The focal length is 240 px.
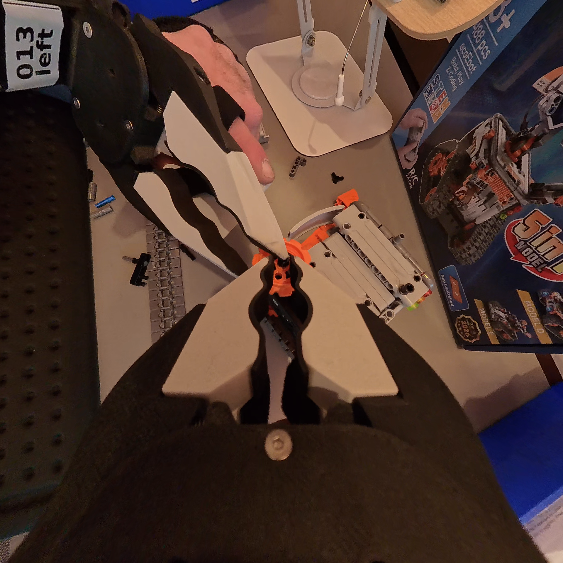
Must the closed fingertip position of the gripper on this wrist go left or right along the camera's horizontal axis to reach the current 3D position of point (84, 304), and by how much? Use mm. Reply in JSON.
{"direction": "left", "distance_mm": 216}

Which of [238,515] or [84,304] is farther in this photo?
[84,304]

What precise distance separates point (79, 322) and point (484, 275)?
42.5cm

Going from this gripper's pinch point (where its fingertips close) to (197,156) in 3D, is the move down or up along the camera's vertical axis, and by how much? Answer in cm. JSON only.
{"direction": "up", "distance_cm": 5.3}

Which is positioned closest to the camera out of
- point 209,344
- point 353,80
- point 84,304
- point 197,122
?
point 209,344

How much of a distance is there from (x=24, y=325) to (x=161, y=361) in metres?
0.28

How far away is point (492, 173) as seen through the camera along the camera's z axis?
0.737ft

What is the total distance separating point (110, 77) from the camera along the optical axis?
0.413ft

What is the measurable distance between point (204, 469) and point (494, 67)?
0.35 metres

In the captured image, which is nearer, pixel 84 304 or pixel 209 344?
pixel 209 344

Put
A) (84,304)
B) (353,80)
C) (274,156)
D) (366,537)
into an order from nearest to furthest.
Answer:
(366,537), (84,304), (274,156), (353,80)

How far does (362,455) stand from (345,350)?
3.1cm

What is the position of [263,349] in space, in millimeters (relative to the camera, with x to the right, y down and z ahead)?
(-6, 22, 77)

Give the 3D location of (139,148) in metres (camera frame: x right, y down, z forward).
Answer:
(-0.087, -0.082, 0.146)

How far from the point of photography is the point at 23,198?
10.79 inches

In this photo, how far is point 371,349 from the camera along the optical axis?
76 millimetres

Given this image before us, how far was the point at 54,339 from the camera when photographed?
240 mm

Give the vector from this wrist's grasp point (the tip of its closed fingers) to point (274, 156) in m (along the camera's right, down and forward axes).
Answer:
(-0.011, -0.164, 0.186)

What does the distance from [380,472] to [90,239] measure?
1.177 feet

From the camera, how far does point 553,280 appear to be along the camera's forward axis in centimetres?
18.9

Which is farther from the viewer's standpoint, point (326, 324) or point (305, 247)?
point (305, 247)

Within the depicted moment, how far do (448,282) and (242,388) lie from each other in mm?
307

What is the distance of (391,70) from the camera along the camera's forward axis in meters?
0.40

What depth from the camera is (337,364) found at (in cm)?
7.1

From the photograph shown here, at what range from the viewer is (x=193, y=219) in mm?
156

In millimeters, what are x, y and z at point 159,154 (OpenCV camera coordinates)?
(-85, -88, 165)

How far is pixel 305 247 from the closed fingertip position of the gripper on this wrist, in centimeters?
4.4
